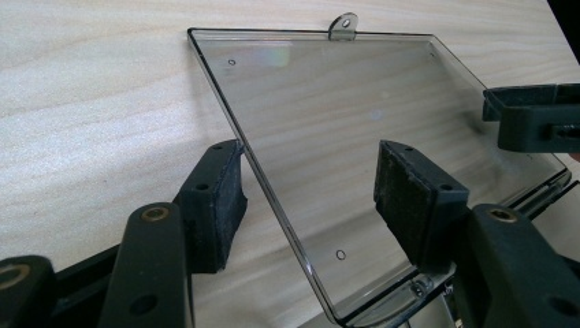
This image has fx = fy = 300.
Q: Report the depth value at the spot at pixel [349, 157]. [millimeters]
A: about 153 millimeters
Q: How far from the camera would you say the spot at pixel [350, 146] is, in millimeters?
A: about 156 millimeters
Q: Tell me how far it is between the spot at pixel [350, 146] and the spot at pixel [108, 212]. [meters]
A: about 0.112 meters
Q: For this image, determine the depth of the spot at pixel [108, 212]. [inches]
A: about 3.8 inches
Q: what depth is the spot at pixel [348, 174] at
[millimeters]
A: about 150 millimeters
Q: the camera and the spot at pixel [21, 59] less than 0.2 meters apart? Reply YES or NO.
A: YES
